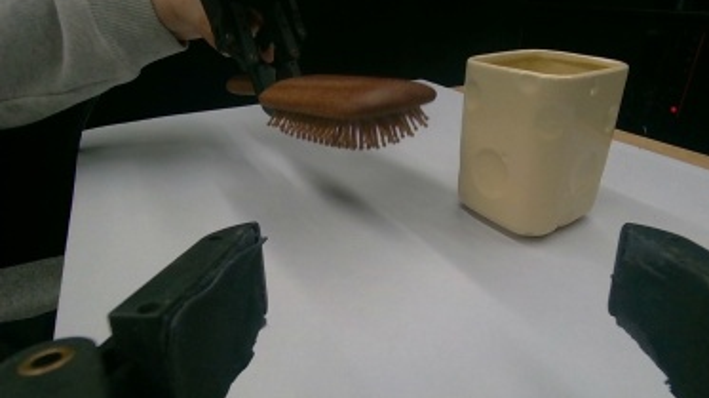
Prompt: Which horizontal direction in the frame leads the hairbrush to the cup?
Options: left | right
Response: right

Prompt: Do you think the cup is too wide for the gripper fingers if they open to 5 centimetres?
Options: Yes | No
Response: Yes

